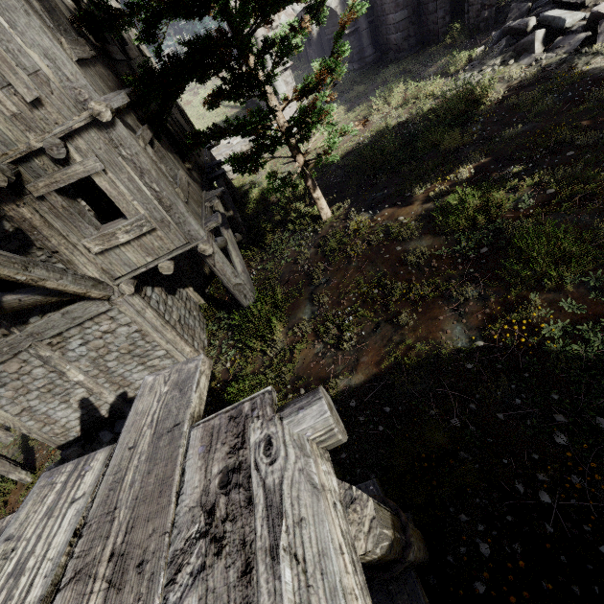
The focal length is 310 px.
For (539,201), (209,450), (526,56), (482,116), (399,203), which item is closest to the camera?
(209,450)

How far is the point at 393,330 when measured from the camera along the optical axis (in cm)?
582

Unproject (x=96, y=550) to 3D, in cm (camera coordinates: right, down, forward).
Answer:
(-84, 101, 125)

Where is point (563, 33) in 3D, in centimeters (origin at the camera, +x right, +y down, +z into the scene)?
(750, -773, 881)

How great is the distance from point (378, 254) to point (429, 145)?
4.39 meters

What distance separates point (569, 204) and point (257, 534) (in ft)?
22.8

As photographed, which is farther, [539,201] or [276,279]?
[276,279]

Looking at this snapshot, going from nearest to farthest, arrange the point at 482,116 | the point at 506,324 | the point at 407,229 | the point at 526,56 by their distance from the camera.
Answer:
1. the point at 506,324
2. the point at 407,229
3. the point at 482,116
4. the point at 526,56

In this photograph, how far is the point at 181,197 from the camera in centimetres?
672

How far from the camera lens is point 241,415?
156 cm

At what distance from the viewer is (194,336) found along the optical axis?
8.98 meters

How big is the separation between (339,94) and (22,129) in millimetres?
17097

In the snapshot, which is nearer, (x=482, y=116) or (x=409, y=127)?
(x=482, y=116)

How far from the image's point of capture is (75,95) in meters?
4.88

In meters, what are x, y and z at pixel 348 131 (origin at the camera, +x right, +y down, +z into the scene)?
(1.28, -4.70, 8.45)

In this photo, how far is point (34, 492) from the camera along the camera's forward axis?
1707 mm

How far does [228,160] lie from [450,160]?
583 centimetres

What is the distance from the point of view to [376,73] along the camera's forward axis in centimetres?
1679

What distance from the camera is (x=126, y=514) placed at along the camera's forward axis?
1342 millimetres

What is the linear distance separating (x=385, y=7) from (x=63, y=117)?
17.9 metres

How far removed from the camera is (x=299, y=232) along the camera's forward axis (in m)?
10.7

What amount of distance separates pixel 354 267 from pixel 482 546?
551 cm

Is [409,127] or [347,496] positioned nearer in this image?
[347,496]
